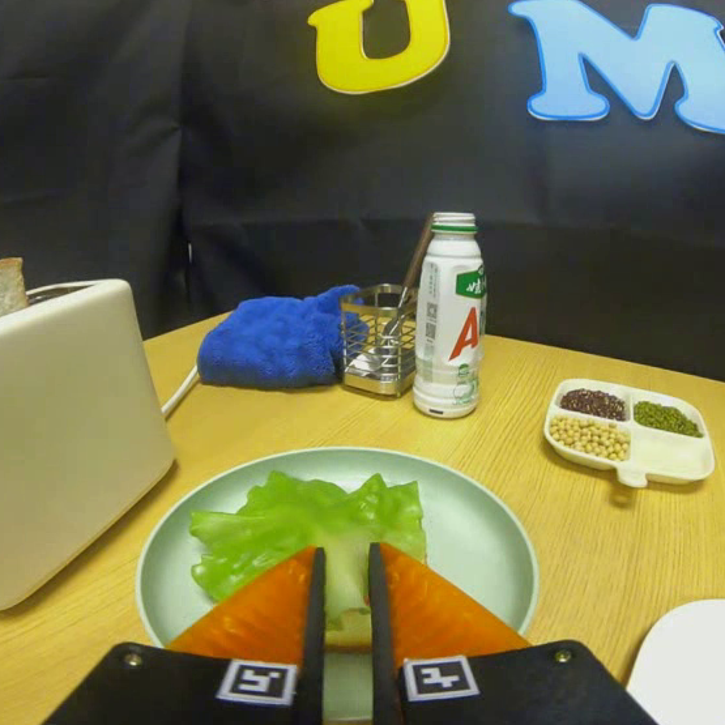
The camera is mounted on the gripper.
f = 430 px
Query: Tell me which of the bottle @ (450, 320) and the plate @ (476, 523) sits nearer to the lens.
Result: the plate
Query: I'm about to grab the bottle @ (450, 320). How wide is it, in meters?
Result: 0.058 meters
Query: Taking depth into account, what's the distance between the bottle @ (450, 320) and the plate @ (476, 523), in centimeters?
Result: 18.7 centimeters
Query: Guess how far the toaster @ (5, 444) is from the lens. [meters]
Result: 0.165 meters
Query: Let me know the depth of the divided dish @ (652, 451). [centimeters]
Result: 27.9 centimeters
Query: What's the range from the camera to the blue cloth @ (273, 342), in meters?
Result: 0.448 meters
